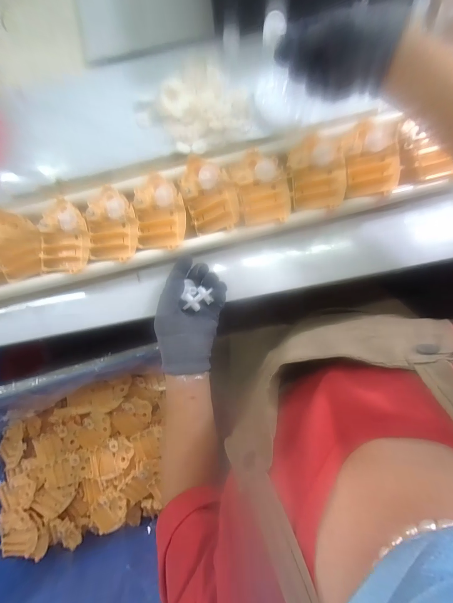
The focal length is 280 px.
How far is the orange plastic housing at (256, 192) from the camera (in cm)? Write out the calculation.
Edge pixels: (251, 151), (270, 224)
Actual span ≈ 10.3 cm
Span in pixels = √((270 - 251)² + (224 - 151)²) = 75 px
Depth = focal length × actual span / span in pixels = 280 × 10.3 / 75 = 38.5 cm
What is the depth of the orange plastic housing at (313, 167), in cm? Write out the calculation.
Edge pixels: (316, 133), (316, 209)
Actual span ≈ 10.3 cm
Span in pixels = 209 - 133 = 76 px
Depth = focal length × actual span / span in pixels = 280 × 10.3 / 76 = 37.9 cm
